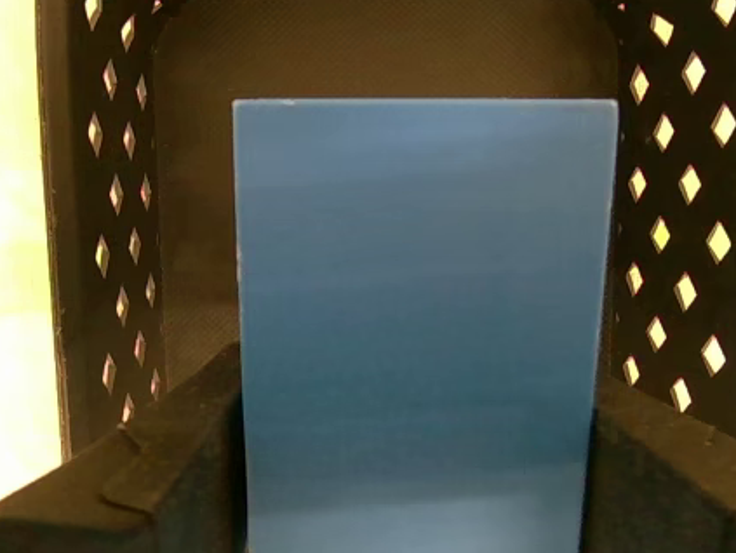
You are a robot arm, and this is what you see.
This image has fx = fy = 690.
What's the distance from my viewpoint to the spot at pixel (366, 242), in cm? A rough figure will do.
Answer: Approx. 7 cm.
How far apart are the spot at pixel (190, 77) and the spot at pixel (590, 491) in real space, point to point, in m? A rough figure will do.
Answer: Approx. 0.14 m.
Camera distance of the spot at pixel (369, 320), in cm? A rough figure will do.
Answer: Approx. 8 cm.
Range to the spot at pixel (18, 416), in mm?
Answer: Approx. 179 mm.
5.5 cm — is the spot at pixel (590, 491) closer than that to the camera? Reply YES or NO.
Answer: NO.
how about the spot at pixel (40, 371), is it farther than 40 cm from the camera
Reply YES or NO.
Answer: NO.
